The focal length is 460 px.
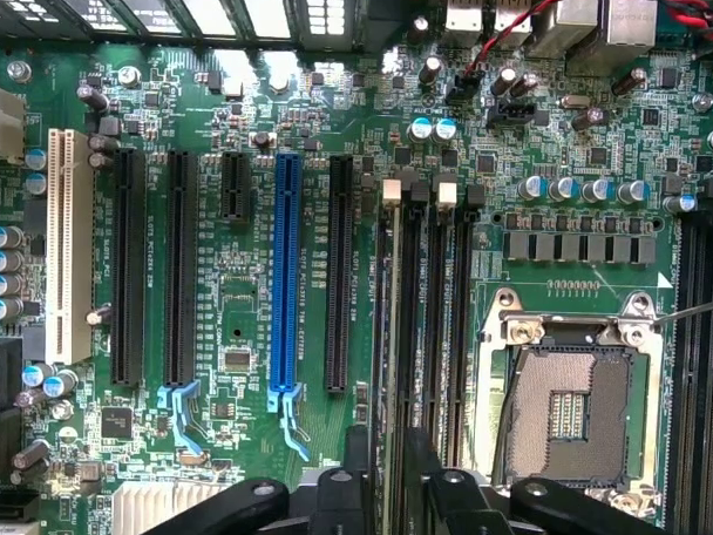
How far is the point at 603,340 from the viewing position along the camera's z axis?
0.19 meters

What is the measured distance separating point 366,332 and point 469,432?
59mm

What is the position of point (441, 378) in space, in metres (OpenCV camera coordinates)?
(0.034, 0.045, 0.186)

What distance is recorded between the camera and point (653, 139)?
188 mm

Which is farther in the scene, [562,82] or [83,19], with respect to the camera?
[562,82]

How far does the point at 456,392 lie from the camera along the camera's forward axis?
0.609ft

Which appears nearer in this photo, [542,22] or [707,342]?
[542,22]

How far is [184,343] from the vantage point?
0.18m

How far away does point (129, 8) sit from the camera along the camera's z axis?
0.16m

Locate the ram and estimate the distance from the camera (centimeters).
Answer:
(392, 311), 18.0 centimeters

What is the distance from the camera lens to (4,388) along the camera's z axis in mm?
170

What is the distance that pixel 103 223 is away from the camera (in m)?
0.18

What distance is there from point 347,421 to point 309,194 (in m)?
0.09

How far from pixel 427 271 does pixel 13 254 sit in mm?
161

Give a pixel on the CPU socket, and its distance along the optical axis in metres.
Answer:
[570,411], 0.189 metres

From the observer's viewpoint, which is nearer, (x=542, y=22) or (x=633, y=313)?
(x=542, y=22)

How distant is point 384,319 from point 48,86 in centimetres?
16.0

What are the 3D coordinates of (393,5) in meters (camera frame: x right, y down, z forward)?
(0.014, -0.100, 0.176)

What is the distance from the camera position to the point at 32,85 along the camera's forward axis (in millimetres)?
177
